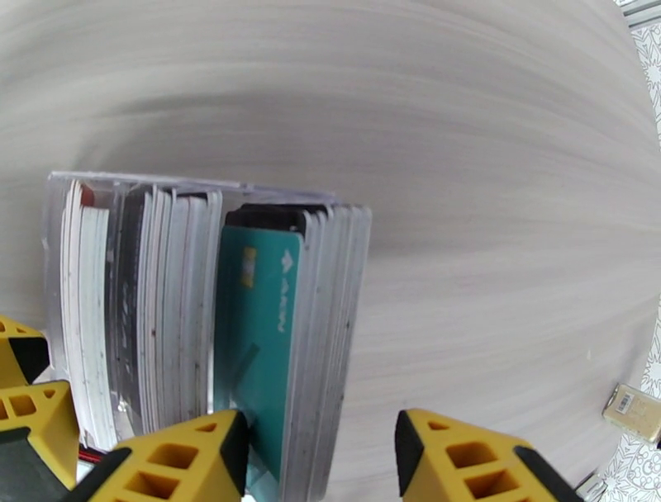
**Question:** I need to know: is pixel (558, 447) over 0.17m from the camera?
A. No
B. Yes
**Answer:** B.

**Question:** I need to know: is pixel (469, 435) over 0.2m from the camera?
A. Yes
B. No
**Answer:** B.

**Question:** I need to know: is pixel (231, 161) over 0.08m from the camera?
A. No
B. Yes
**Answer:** B.

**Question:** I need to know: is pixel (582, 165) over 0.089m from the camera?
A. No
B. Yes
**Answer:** B.

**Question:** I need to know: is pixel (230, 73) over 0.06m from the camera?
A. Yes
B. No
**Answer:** A.

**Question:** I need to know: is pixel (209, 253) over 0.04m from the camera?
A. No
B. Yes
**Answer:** B.

